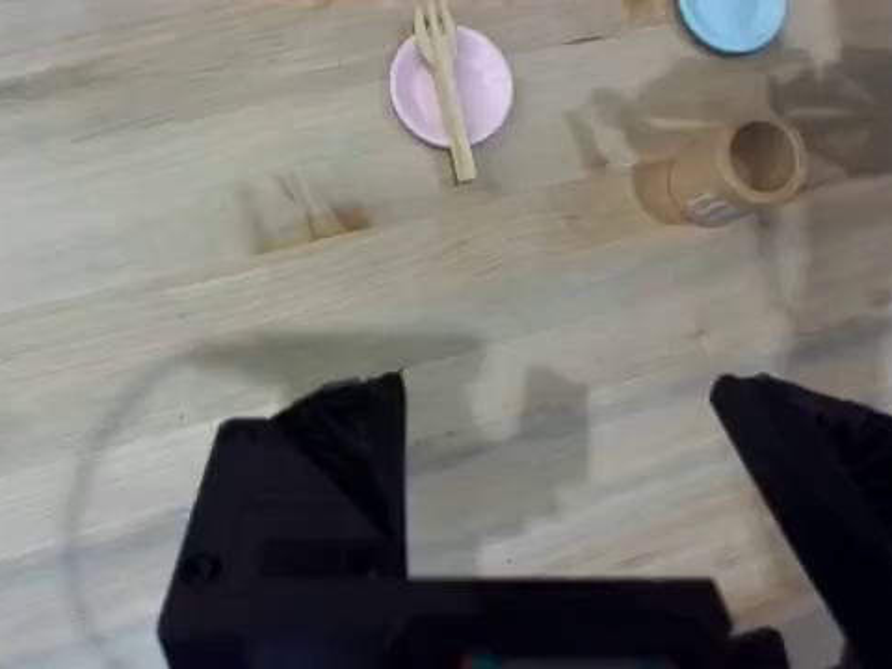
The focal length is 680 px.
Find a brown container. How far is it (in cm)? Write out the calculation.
Position in the image: (733, 175)
Edge pixels: (706, 134), (740, 218)
Apparent size = √((740 - 706)² + (218 - 134)²) = 91 px
Real size ≈ 5.7 cm
Distance = focal length · real size / apparent size = 680 · 5.7 / 91 = 42.6 cm
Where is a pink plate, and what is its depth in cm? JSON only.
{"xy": [480, 65], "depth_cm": 43.5}
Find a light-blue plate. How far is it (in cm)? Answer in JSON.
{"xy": [736, 26], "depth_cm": 46.3}
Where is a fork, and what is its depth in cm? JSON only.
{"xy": [435, 28], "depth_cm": 43.0}
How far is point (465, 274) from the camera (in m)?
0.433
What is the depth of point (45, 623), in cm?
38.5
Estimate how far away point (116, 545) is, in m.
0.393
